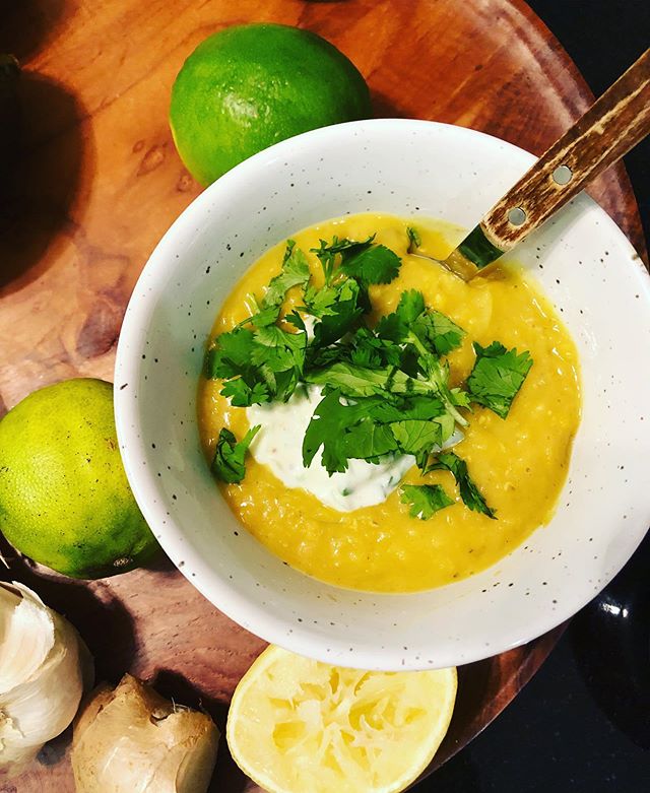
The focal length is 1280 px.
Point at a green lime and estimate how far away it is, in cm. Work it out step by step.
Location: (259, 93)
Endpoints: (172, 124), (350, 63)
Size in pixels = sqrt((350 - 172)^2 + (124 - 63)^2) = 188 px
Physical size ≈ 5.3 cm
Depth = focal length * physical size / size in pixels = 1280 * 5.3 / 188 = 36.1 cm
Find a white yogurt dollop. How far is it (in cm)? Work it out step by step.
Location: (315, 476)
Endpoints: (246, 411), (386, 497)
Size in pixels = sqrt((386 - 246)^2 + (497 - 411)^2) = 164 px
Physical size ≈ 4.5 cm
Depth = focal length * physical size / size in pixels = 1280 * 4.5 / 164 = 35.1 cm
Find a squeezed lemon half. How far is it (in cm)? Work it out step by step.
Location: (336, 725)
Endpoints: (226, 727), (448, 723)
Size in pixels = sqrt((448 - 226)^2 + (727 - 723)^2) = 222 px
Physical size ≈ 6.9 cm
Depth = focal length * physical size / size in pixels = 1280 * 6.9 / 222 = 39.8 cm
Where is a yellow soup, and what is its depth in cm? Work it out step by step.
Location: (484, 446)
Endpoints: (326, 580), (518, 272)
Size in pixels = sqrt((518 - 326)^2 + (580 - 272)^2) = 363 px
Physical size ≈ 9.9 cm
Depth = focal length * physical size / size in pixels = 1280 * 9.9 / 363 = 34.9 cm
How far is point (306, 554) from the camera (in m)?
0.348
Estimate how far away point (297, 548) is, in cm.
34.9
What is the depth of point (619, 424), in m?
0.346
